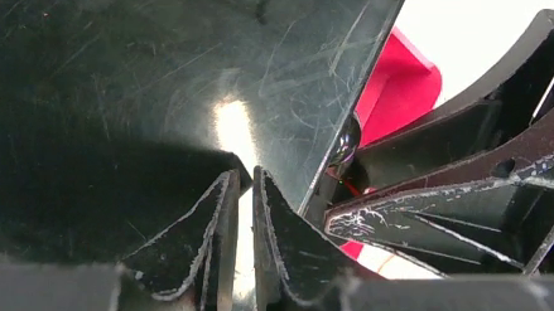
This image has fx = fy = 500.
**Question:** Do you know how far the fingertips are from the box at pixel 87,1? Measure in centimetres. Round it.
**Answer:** 7 centimeters.

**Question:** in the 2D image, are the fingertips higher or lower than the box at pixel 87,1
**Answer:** Lower.

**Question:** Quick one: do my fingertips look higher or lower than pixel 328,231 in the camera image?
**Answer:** Higher.

